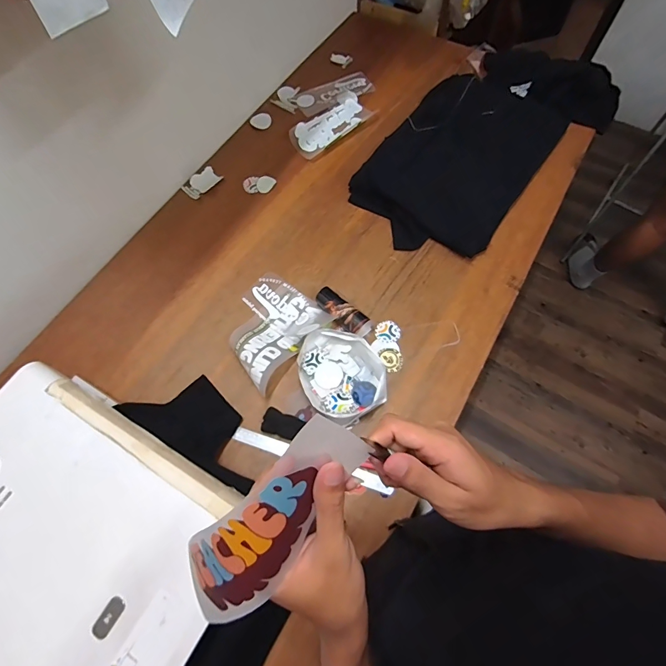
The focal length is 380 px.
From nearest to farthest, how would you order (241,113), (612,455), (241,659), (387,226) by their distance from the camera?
(241,659) → (387,226) → (241,113) → (612,455)

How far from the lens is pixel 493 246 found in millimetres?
936

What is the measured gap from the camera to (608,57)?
6.729ft

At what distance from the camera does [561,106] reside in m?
1.094

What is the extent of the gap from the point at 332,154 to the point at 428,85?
0.383m

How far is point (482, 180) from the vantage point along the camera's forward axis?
962 mm

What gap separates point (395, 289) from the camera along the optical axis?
35.44 inches

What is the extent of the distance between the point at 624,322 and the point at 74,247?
2.088 metres

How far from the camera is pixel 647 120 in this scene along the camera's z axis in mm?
2111

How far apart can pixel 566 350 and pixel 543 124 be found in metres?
0.982

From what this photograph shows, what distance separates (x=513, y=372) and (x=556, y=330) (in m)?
0.291

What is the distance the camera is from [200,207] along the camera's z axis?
101.3 cm

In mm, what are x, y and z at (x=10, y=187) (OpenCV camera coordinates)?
(-675, -305, 794)

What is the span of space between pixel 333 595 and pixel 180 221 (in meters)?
0.962

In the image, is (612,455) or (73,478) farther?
(612,455)

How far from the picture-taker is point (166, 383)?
31.90 inches

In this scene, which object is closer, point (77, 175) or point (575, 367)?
point (77, 175)

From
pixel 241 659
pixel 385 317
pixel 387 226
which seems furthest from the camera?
pixel 387 226

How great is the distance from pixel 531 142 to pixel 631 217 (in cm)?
108.6

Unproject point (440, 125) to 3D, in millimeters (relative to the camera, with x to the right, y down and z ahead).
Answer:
(295, -566, 1035)

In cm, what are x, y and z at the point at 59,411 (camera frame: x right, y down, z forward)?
(-44.9, 12.9, 62.3)

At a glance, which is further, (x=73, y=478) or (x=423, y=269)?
(x=423, y=269)

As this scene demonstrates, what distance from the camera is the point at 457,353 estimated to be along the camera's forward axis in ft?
2.690
